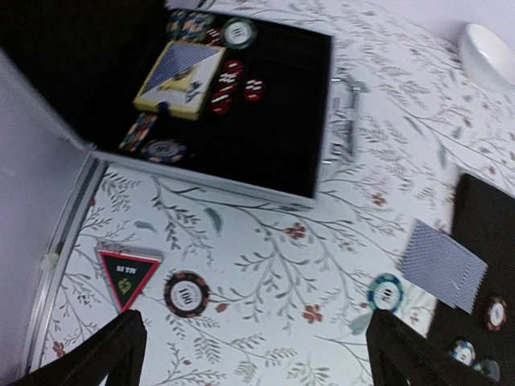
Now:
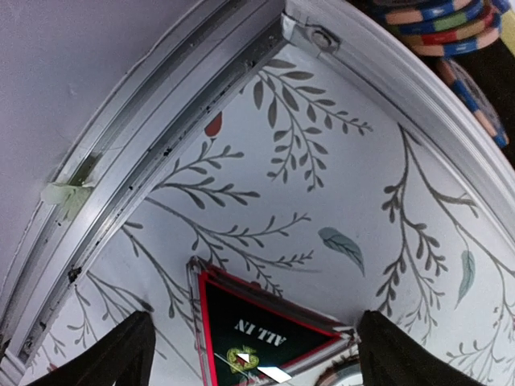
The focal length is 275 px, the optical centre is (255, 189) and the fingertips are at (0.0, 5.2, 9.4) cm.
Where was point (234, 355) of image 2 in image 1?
[121, 284]
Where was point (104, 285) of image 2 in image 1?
[71, 275]
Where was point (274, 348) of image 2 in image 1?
[134, 275]
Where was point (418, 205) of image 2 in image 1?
[170, 199]
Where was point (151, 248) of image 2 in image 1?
[84, 251]
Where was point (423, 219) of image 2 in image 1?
[174, 204]
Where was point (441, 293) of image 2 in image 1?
[203, 231]
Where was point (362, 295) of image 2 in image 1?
[160, 243]
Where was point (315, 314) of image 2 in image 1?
[144, 254]
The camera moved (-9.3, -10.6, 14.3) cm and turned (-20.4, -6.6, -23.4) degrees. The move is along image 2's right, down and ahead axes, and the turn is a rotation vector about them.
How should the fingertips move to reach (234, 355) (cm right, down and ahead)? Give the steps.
In image 1: (121, 284)
Lens distortion: significant, but it mostly cancels in the depth
Without the rotation = (121, 284) rotated by (20.4, 6.6, 23.4) degrees = (155, 133)
Parallax in y = 133 - 355 = -222 px
Pixels from centre = 133 - 189 = -56 px
Depth = (focal length · move down - pixels from centre · move ahead) / parallax = (275 · (-10.6) - (-56) · 14.3) / (-222) = (-2915 - (-800.8)) / (-222) = -2114.2 / (-222) = 9.5 cm
Right of the camera ≈ -0.8 cm
Down from the camera ≈ 6.6 cm
From the fingertips = (right, down, depth) - fingertips = (-0.8, 6.6, 9.5) - (0.0, 5.2, 9.4) = (-0.8, 1.4, 0.1) cm
Would closing now pinch that exact spot? maybe
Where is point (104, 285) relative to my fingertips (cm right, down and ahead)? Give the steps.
In image 1: (71, 275)
Lens distortion: significant, but it mostly cancels in the depth
Without the rotation = (71, 275) rotated by (20.4, 6.6, 23.4) degrees = (115, 107)
Parallax in y = 107 - 285 = -178 px
Pixels from centre = 107 - 189 = -82 px
Depth = (focal length · move down - pixels from centre · move ahead) / parallax = (275 · (-10.6) - (-82) · 14.3) / (-178) = (-2915 - (-1172.6)) / (-178) = -1742.4 / (-178) = 9.8 cm
Right of the camera ≈ -6.3 cm
Down from the camera ≈ 4.0 cm
From the fingertips = (right, down, depth) - fingertips = (-6.3, 4.0, 9.8) - (0.0, 5.2, 9.4) = (-6.3, -1.2, 0.4) cm
Would closing now pinch that exact spot? no
